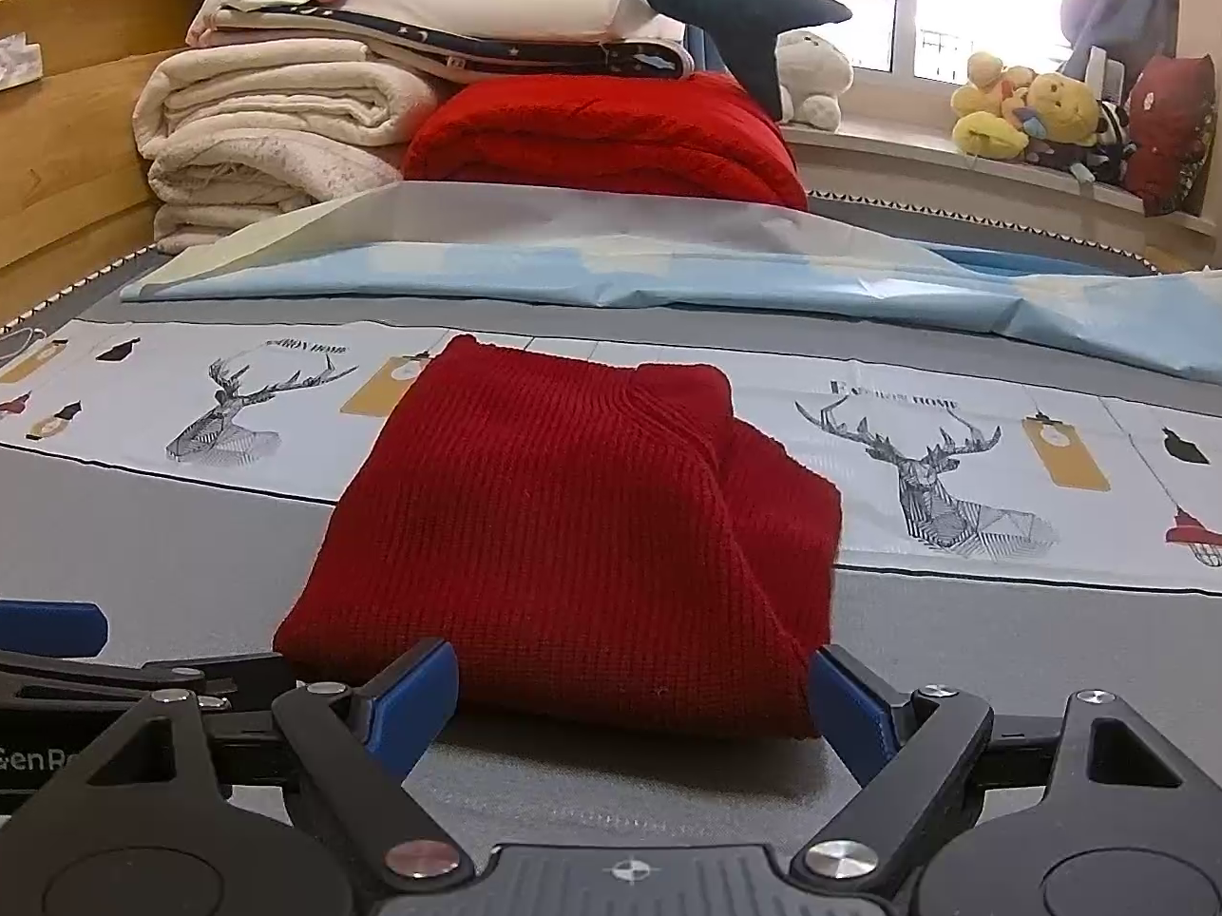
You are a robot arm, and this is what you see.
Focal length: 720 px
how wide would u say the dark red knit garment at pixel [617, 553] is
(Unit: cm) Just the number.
27.5
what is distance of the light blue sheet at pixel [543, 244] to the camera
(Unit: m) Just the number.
0.932
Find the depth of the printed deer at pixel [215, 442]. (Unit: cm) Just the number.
55.6
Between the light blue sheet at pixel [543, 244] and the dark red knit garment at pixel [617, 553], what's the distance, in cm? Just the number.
71.4
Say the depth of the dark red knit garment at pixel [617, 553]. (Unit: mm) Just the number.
328
